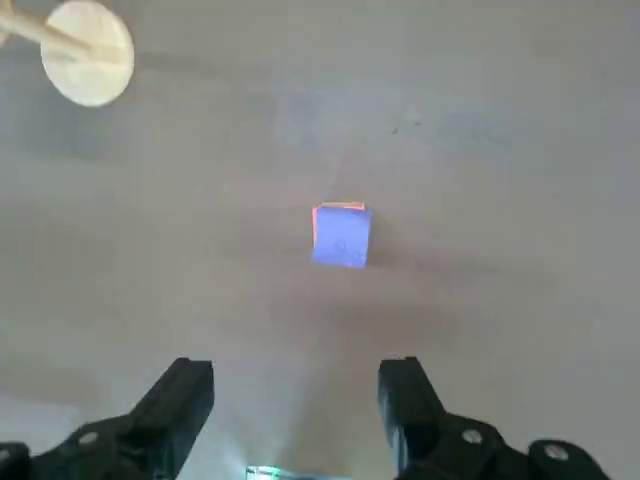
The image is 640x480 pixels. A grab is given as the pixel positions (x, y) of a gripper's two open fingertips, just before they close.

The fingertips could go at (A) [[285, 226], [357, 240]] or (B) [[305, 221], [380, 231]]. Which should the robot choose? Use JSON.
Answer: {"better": "B", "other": "finger_hits_object"}

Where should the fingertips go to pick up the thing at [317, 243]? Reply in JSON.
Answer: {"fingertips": [[307, 230], [378, 235]]}

